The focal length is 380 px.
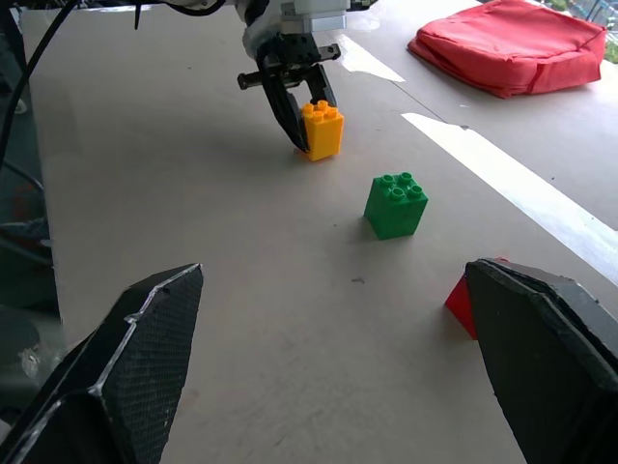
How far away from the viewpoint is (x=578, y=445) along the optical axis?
6.1 centimetres

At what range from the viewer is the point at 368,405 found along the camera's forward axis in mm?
208

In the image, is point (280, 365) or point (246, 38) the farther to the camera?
point (246, 38)

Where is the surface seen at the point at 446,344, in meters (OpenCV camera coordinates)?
(0.090, 0.070, 0.237)

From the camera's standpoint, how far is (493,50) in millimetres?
508

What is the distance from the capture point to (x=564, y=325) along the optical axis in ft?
0.213

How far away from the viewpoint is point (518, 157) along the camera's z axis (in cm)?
39.6

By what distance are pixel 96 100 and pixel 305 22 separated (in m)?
0.243

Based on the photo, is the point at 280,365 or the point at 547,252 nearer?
the point at 280,365

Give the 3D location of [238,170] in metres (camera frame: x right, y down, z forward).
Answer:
(-0.058, -0.055, 0.337)

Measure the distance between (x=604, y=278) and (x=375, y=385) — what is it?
20.8 centimetres

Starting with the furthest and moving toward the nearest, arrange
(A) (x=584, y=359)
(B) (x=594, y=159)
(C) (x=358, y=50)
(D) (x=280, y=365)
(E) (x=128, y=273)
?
(C) (x=358, y=50), (B) (x=594, y=159), (E) (x=128, y=273), (D) (x=280, y=365), (A) (x=584, y=359)

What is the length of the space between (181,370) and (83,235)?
0.758 ft

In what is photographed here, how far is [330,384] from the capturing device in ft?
0.704

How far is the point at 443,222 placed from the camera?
0.316 m

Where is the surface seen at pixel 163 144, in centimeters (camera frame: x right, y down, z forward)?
(-13.0, -8.2, 35.3)

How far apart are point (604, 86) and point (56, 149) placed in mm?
707

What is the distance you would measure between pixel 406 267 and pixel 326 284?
0.063 m

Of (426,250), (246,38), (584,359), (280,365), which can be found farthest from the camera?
(246,38)

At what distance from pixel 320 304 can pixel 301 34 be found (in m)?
0.238

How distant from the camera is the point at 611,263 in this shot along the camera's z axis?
29.9 cm

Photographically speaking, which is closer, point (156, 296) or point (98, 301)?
point (156, 296)

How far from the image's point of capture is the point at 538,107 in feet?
1.573
